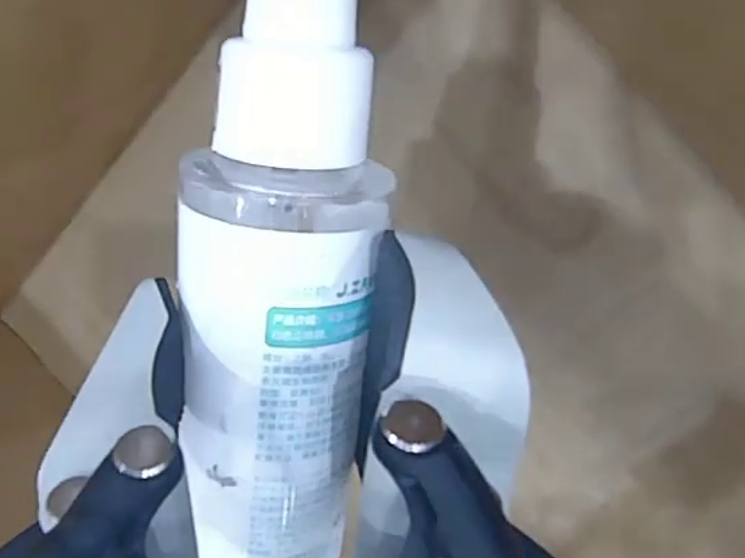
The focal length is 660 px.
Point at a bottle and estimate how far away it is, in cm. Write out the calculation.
Pixel: (285, 209)
Endpoints: (177, 229), (373, 257)
Size in the image = √((373 - 177)² + (257 - 229)²) = 198 px
Physical size ≈ 3.3 cm
Distance = focal length · physical size / size in the image = 660 · 3.3 / 198 = 11.0 cm
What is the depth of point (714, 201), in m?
0.176
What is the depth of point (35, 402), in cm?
24.1
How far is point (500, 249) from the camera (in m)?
0.198
